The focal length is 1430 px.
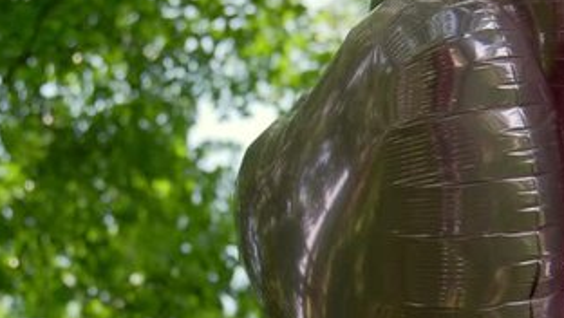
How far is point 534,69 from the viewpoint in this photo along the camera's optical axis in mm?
1138

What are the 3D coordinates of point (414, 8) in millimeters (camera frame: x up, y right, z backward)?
(122, 108, -1165)

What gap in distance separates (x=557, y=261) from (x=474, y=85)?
0.49ft

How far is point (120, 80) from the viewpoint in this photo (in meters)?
3.73

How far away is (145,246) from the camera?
11.8ft

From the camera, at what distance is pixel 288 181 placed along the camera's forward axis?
1219 millimetres

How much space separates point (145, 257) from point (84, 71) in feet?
1.67

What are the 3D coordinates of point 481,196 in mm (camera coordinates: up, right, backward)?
(-28, 150, -1070)

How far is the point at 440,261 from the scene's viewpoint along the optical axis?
1.07 m

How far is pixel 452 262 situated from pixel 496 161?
0.27 feet

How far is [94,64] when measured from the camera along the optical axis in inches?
148

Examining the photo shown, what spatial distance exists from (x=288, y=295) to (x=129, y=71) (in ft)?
8.14

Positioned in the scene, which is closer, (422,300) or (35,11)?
(422,300)

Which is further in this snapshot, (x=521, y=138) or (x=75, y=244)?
(x=75, y=244)

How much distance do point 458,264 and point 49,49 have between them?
2.60 metres

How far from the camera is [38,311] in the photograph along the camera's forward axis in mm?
3724

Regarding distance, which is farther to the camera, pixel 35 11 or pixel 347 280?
pixel 35 11

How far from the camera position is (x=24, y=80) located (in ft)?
11.8

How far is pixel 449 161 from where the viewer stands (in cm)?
108

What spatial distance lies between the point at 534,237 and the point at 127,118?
2592 millimetres

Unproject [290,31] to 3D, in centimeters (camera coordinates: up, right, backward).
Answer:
(35, 2, -400)
